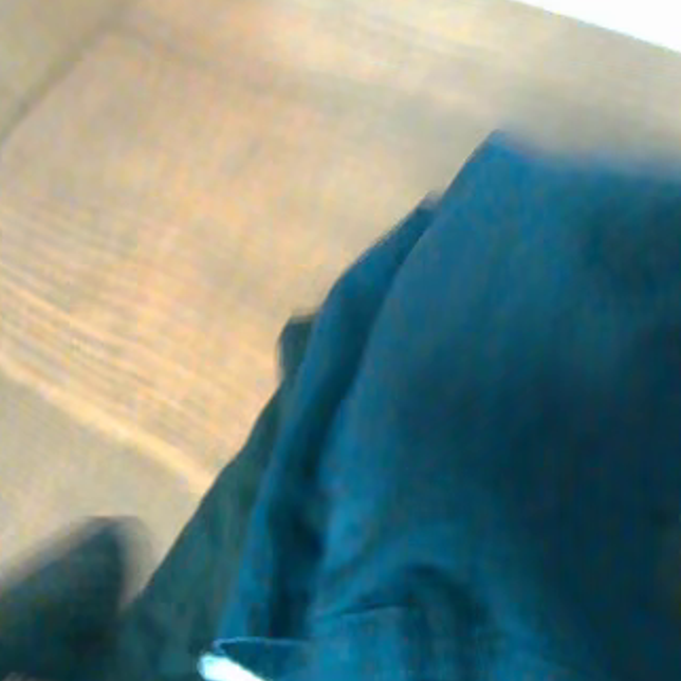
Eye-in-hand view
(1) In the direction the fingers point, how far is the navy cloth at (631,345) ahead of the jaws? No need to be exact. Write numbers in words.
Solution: one hundred thirty-seven millimetres
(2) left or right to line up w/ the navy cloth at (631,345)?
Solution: right
